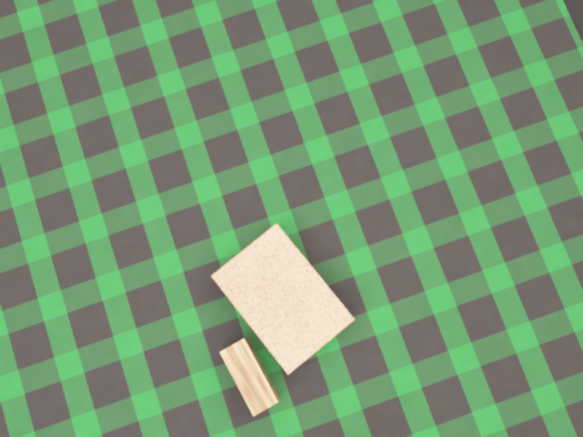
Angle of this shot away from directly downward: 9 degrees
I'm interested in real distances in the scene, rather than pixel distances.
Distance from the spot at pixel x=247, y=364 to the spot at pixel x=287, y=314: 1.6in
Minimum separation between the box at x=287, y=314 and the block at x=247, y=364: 0.3in
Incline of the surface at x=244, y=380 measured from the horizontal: 0 degrees
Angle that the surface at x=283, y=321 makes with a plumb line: 90 degrees
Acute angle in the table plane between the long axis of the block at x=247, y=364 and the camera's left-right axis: 61 degrees
